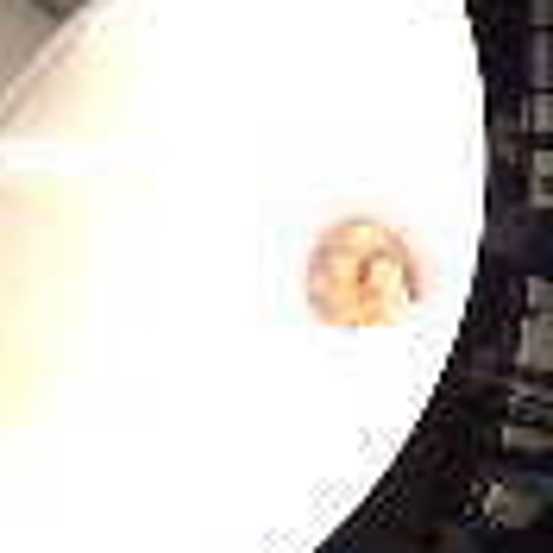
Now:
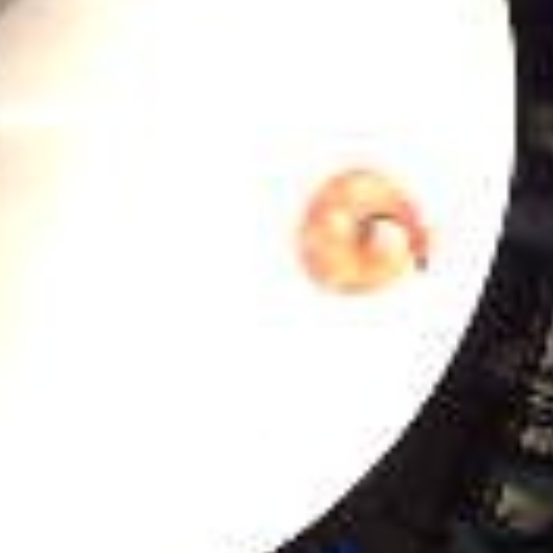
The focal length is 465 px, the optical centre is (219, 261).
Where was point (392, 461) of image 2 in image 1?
[390, 479]
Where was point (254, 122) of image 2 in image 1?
[264, 181]
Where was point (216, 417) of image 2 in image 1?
[242, 451]
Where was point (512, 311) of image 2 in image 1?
[486, 319]
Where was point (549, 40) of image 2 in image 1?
[503, 55]
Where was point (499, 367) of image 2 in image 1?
[477, 372]
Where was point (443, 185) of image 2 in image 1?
[431, 223]
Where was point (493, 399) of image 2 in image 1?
[473, 402]
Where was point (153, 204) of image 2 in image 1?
[181, 264]
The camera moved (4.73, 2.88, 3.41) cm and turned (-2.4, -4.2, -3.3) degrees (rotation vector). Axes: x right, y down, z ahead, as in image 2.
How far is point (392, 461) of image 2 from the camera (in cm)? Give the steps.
Same point in image 1: (390, 479)
Lens distortion: too large to triangulate
Depth by eye ≈ 161.3 cm
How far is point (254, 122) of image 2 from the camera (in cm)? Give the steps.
Same point in image 1: (264, 181)
Lens distortion: small
Corrected for the turn = (264, 181) rotated by (2.4, 4.2, 3.3) degrees = (304, 164)
Parallax in x = 304 − 254 = 50 px
Pixels from centre = 304 − 219 = 85 px
Depth = (focal length × move right − pixels from centre × move ahead) ÷ parallax = (465 × 4.73 − 85 × 3.41) ÷ 50 = (2199.45 − 289.85) ÷ 50 = 1909.6 ÷ 50 = 38.2 cm
